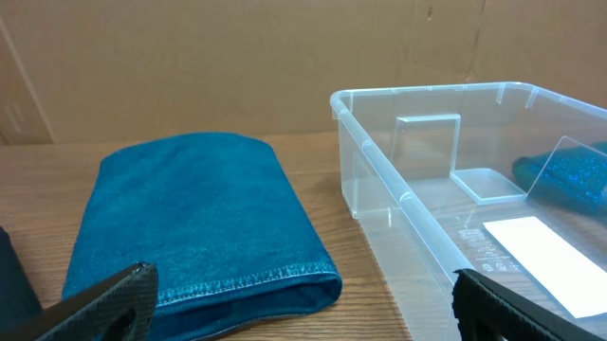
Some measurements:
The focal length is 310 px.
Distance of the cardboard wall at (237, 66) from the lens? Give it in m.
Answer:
0.554 m or so.
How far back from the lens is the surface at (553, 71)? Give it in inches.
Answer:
The surface at (553, 71) sits about 24.1 in away.
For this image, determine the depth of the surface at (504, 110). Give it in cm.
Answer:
Close to 42.2 cm.
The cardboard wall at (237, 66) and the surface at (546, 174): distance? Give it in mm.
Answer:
I get 498 mm.
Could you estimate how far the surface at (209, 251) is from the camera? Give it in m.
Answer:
Roughly 0.259 m from the viewpoint.
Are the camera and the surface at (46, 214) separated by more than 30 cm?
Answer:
yes
